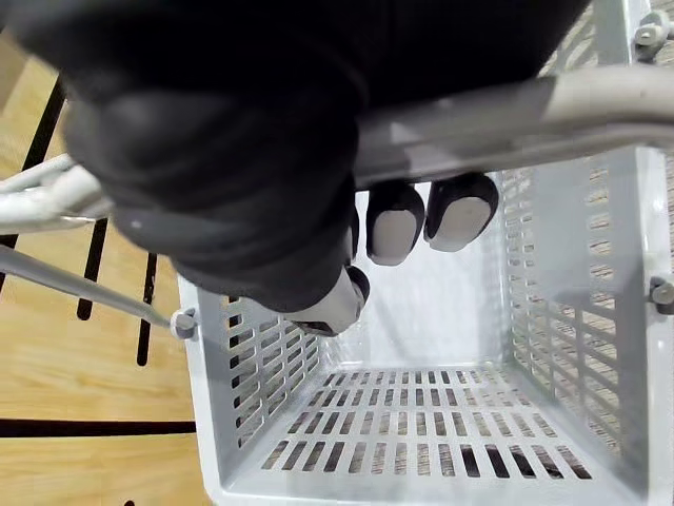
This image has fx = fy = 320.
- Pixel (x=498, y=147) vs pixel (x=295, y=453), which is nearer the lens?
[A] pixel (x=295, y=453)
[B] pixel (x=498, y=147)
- B
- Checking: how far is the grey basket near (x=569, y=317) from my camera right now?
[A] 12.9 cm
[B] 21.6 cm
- B
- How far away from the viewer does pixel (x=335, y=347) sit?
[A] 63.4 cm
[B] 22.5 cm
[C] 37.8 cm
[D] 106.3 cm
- C
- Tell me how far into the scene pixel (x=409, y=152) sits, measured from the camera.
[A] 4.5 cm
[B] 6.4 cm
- B
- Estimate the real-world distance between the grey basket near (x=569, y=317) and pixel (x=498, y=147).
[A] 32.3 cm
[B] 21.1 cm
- B
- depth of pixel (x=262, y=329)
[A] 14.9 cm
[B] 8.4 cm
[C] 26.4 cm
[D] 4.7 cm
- C
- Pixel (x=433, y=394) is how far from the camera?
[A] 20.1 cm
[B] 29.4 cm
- B
